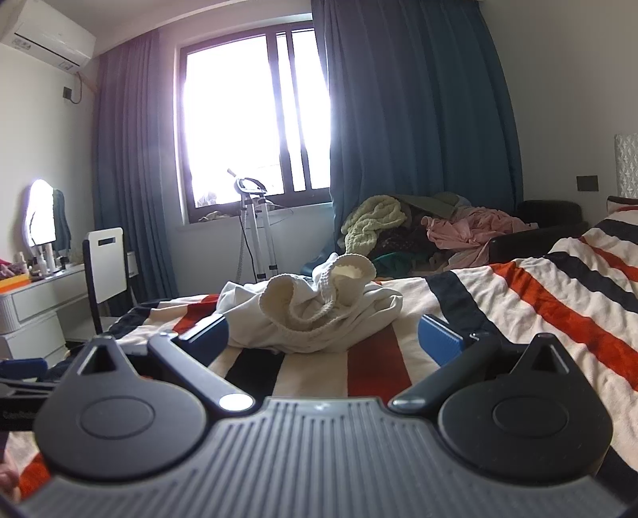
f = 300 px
The spot at 292,181 sits 6.7 feet from the camera.
Of the pair the spot at 205,117 and the spot at 291,344, the one farther out is the spot at 205,117.
Measured from the camera, the spot at 365,26 is 5.2 feet away.
The vector from the spot at 205,117 to the spot at 545,187 has a length of 8.1 feet.
In camera coordinates, the spot at 247,240 has a depth of 5.9 feet.
In this image, the depth of the spot at 545,187 is roughly 4.8 feet.
The spot at 154,245 sits 6.5 feet from the camera.
